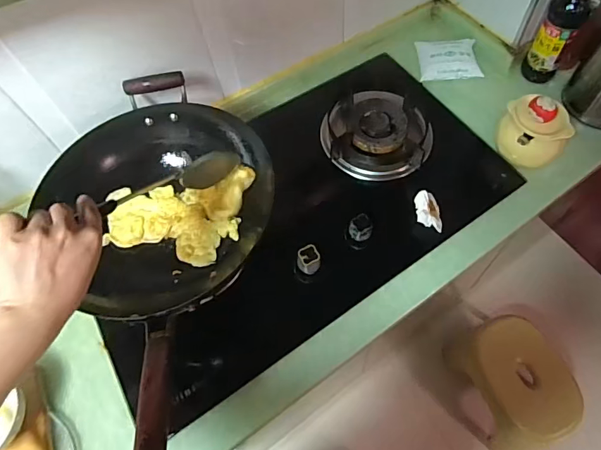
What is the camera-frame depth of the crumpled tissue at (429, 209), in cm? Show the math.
Edge pixels: (425, 190), (434, 230)
Real size across the line of sight: about 7.2 cm
Size in pixels = sqrt((434 - 425)^2 + (230 - 190)^2) = 41 px
Focal length: about 430 px
Depth = focal length * real size / size in pixels = 430 * 7.2 / 41 = 75.5 cm
